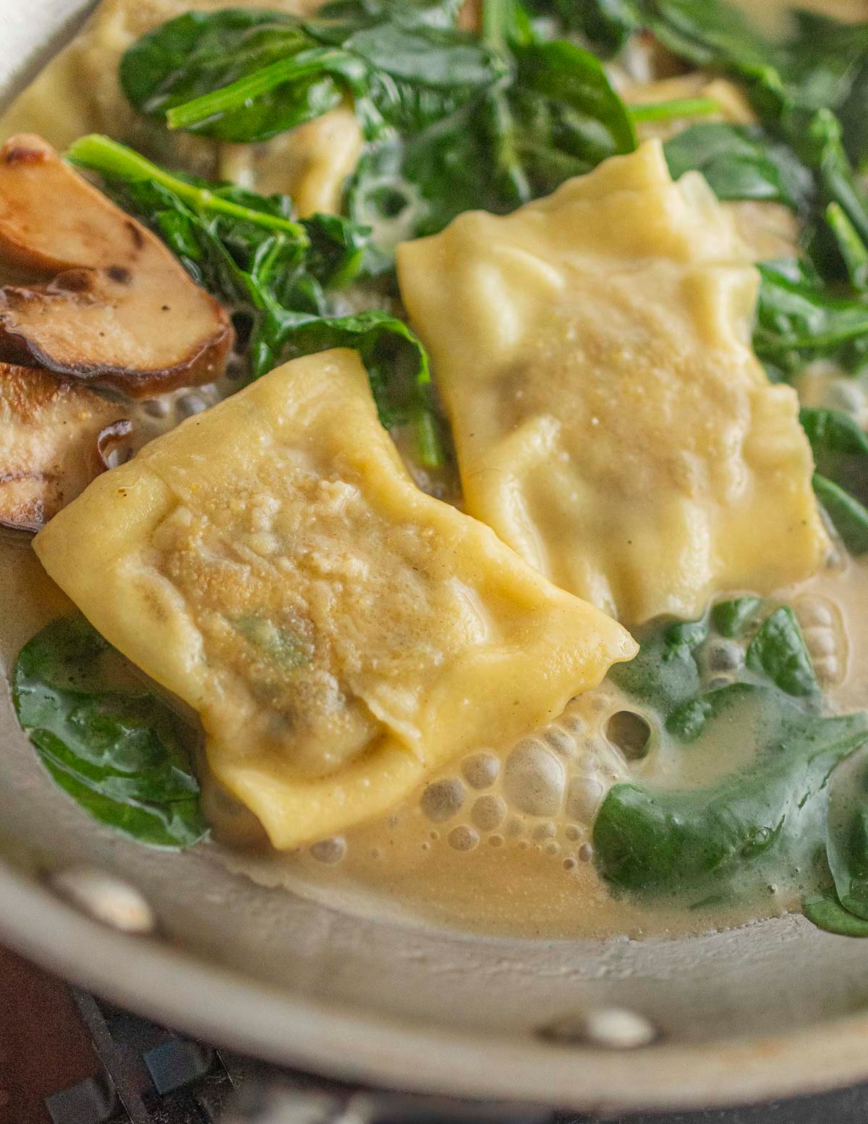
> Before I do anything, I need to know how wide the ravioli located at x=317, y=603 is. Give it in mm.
Around 58 mm
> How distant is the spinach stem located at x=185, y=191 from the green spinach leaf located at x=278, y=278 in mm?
Around 16 mm
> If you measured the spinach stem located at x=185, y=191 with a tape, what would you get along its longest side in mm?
Around 33 mm
